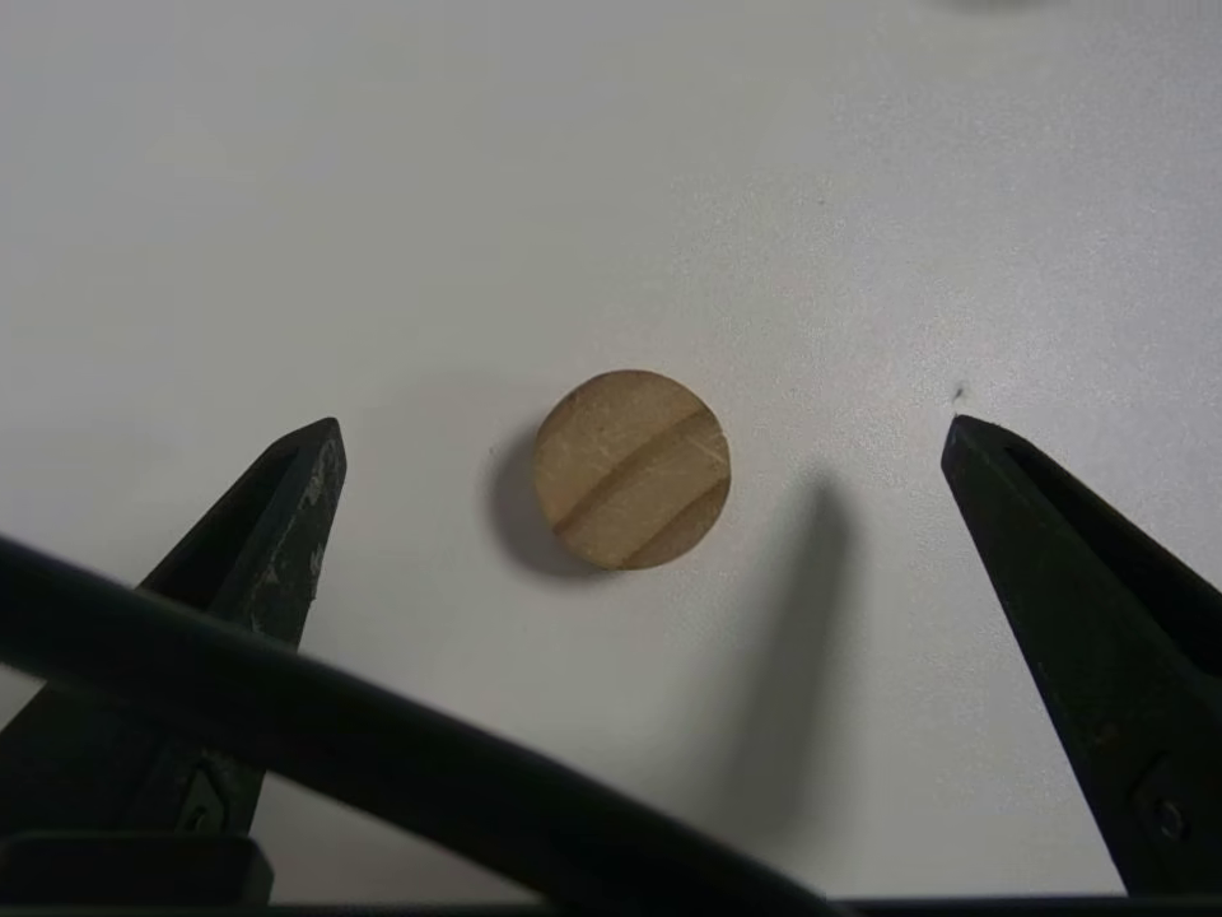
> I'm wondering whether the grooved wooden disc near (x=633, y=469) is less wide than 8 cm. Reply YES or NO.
YES
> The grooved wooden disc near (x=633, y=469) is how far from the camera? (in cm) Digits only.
12.9
